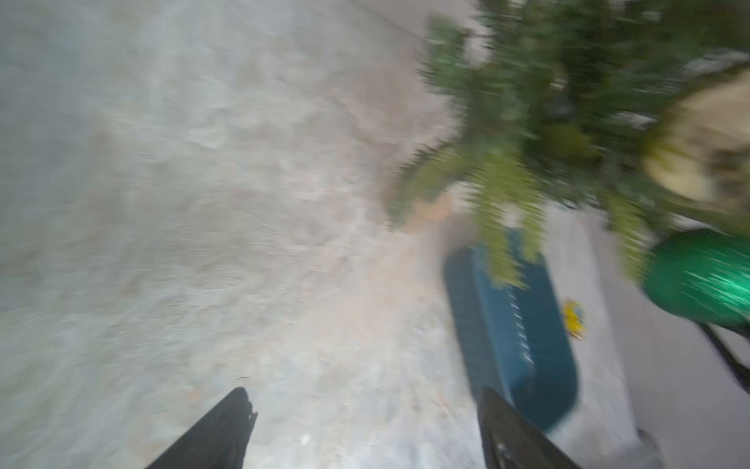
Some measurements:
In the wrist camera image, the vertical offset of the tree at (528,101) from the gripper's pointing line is 9.0 cm up.
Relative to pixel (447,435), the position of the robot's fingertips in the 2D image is higher.
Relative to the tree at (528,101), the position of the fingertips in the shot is lower.
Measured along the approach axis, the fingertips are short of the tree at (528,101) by 12.2 cm.
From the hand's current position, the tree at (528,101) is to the right.
